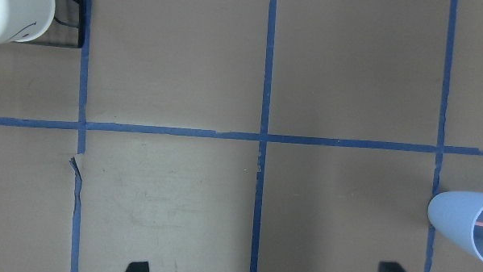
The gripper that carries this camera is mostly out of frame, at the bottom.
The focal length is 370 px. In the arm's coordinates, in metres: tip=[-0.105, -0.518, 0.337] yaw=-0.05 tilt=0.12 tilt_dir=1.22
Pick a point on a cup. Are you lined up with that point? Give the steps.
Cup: pixel (458, 212)
Where the gripper would land: (235, 179)
Gap right in the image ≈ 0.255 m
Gap up in the image ≈ -0.035 m
Image right, in the arm's axes = (cos(yaw), sin(yaw)) = (cos(-0.05), sin(-0.05)) = (0.999, -0.050)
Image up, in the arm's axes = (-sin(yaw), cos(yaw)) = (0.050, 0.999)
Move = gap right × image right + gap up × image up = 0.255 × (0.999, -0.050) + (-0.035) × (0.050, 0.999) = (0.253, -0.048) m
New position = tip + move = (-0.105, -0.518) + (0.253, -0.048) = (0.148, -0.566) m
Distance to move = √(0.253² + (-0.048)²) = 0.258 m
Lined up (within 0.02 m)? 0.258 ≥ 0.02, so no
